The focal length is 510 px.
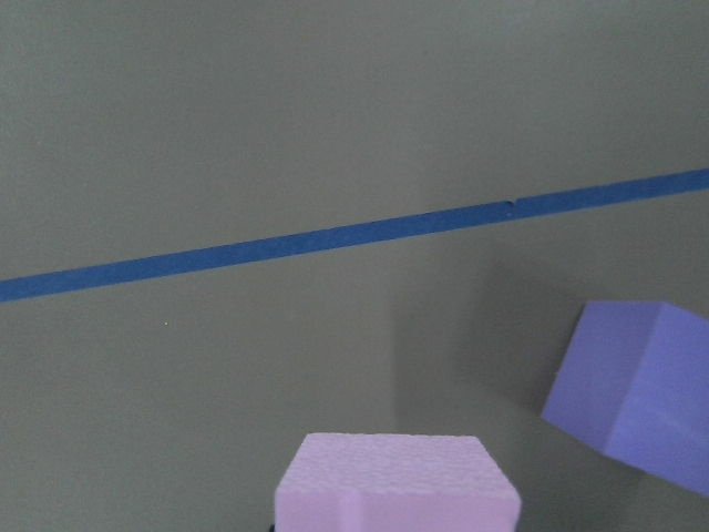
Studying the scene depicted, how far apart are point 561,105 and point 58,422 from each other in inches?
11.22

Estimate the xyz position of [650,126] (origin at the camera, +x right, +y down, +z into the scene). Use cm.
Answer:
(14.7, -7.0, 25.4)

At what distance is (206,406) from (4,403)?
3.70 inches

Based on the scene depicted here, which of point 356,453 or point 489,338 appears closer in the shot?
point 356,453

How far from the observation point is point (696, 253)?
25.3 centimetres

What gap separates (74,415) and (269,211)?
0.132m

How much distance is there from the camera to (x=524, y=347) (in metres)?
0.249

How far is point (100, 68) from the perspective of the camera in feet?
0.806

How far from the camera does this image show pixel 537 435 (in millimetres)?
248

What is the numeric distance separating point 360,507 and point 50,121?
9.13 inches

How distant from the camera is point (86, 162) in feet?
0.801

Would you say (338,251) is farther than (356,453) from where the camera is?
Yes

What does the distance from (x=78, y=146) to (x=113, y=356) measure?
101 millimetres

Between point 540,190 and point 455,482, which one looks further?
point 540,190

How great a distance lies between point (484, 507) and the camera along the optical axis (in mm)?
109

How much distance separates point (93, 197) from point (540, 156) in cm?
21.6

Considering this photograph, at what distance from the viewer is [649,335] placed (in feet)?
0.621

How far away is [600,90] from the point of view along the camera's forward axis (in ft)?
0.833

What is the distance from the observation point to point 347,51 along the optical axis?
0.250 metres

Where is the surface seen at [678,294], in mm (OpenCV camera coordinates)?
(159, 13, 252)

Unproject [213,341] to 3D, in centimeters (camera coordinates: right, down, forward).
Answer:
(-6.7, 3.5, 24.4)
